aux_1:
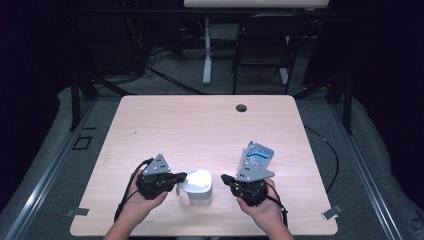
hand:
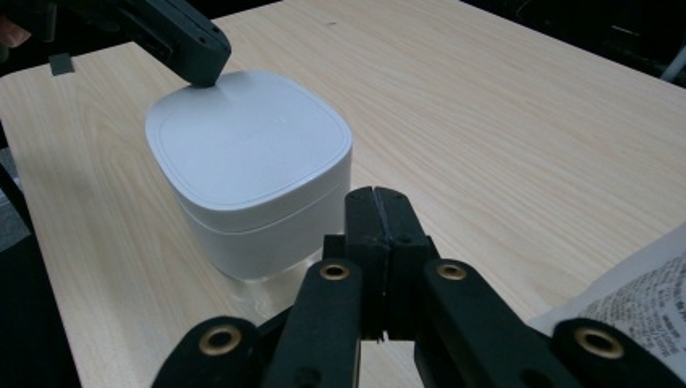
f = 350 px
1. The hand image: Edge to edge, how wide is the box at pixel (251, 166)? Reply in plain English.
Approximately 71 millimeters.
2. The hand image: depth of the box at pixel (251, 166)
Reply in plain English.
I'd say 133 millimeters.
